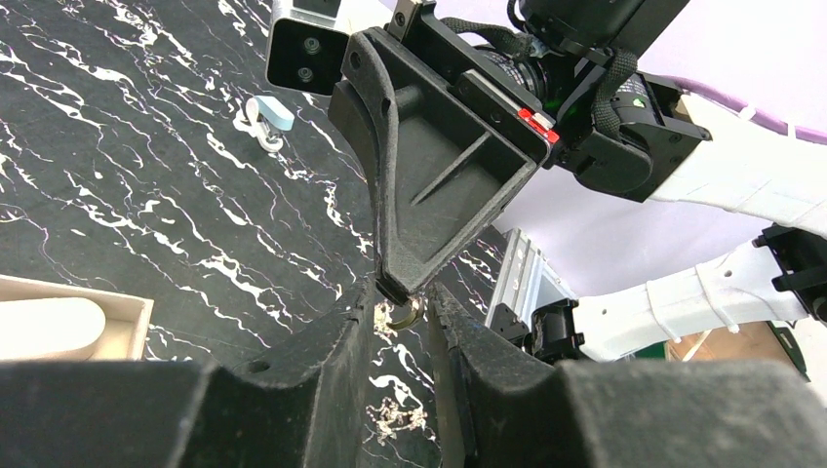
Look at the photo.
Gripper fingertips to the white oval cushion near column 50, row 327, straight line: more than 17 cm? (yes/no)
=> yes
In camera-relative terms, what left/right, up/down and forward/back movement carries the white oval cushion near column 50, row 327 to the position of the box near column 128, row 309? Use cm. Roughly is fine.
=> right by 2 cm, up by 0 cm, forward by 3 cm
